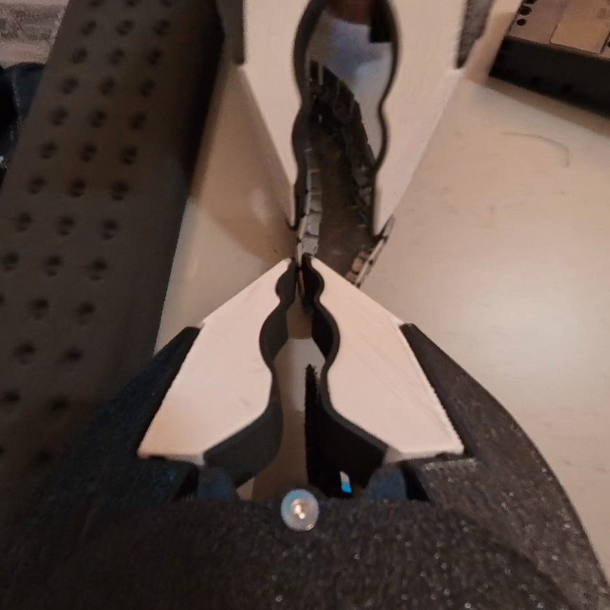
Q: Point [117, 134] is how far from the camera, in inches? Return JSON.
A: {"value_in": 7.0}
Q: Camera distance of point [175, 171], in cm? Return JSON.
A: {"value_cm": 18.2}
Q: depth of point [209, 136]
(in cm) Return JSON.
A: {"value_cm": 20.0}
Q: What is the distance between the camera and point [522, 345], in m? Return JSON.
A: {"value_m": 0.168}
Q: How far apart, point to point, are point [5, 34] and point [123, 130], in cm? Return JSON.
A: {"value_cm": 160.2}
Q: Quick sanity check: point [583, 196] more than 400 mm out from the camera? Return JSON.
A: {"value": false}
